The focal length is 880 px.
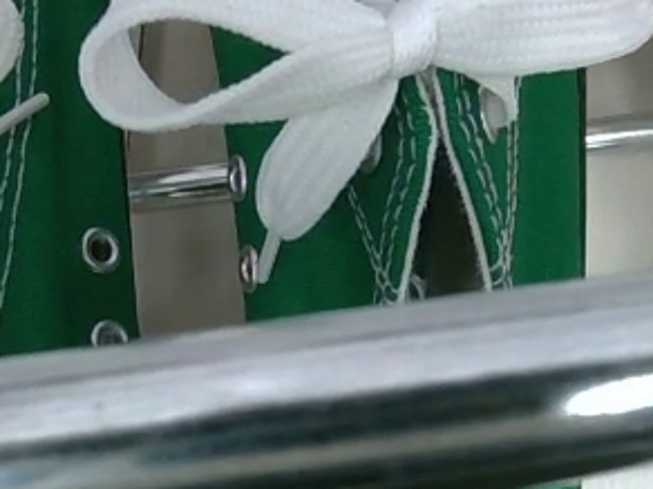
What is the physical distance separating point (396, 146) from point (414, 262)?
1.8 centimetres

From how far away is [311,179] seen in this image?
0.127 m

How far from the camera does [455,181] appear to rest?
13.0 cm

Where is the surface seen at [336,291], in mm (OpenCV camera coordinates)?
(2, 8, 144)

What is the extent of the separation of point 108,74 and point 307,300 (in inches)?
1.92

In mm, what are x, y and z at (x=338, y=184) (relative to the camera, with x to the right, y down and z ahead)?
(2, -8, 128)

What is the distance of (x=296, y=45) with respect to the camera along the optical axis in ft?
0.374

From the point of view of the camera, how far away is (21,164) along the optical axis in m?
0.145

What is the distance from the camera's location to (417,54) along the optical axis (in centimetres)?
11.5

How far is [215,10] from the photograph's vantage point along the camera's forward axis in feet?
0.375

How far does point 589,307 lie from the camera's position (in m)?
0.052

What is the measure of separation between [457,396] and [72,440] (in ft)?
0.073

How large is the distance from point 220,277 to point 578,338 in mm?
181

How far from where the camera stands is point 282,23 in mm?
114

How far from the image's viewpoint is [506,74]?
0.121 metres

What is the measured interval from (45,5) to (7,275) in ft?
0.162

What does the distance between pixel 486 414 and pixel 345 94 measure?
0.076m

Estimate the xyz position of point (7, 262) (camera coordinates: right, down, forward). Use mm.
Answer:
(-50, 3, 138)
